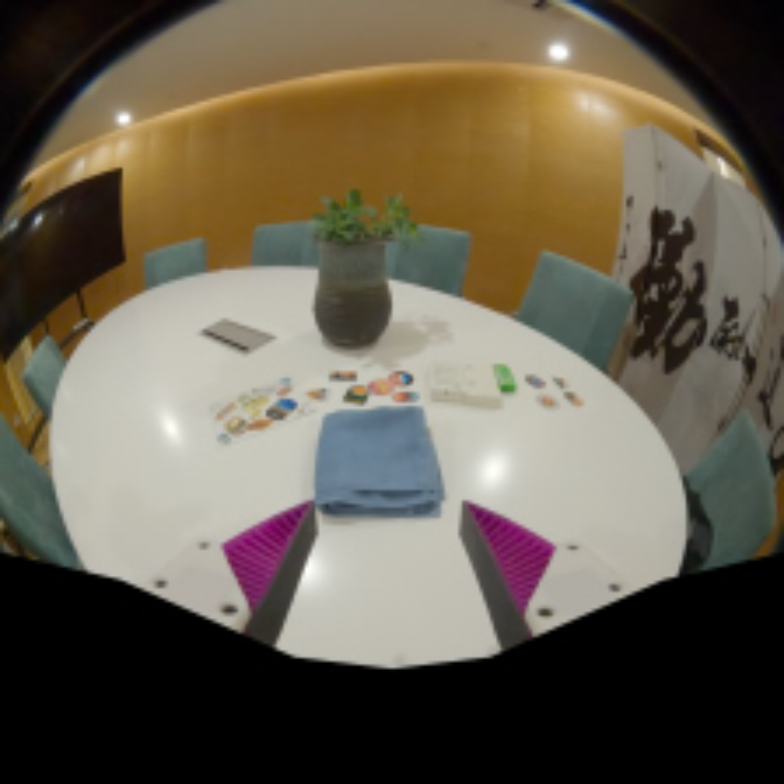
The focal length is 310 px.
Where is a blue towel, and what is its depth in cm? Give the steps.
Location: (376, 460)
Edge pixels: (316, 462), (435, 462)
Apparent size = 435 - 316 = 119 px
Real size ≈ 18.1 cm
Distance from the camera = focal length · real size / apparent size = 310 · 18.1 / 119 = 47.2 cm
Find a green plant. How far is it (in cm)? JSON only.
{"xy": [351, 222], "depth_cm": 57.8}
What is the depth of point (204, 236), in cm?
263.5
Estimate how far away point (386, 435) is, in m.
0.49
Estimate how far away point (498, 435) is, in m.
0.55
